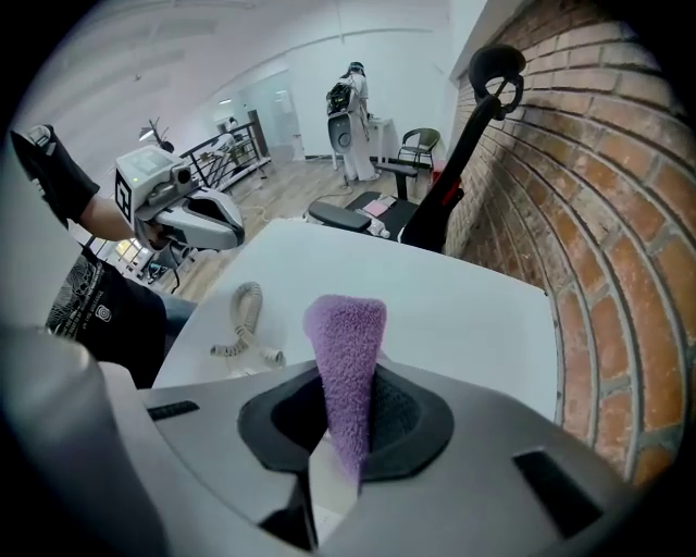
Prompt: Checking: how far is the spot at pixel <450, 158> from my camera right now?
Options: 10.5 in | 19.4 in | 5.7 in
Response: 10.5 in

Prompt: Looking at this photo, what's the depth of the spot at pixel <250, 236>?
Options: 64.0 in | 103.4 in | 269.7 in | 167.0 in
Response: 64.0 in

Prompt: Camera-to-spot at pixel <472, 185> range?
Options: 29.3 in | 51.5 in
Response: 29.3 in

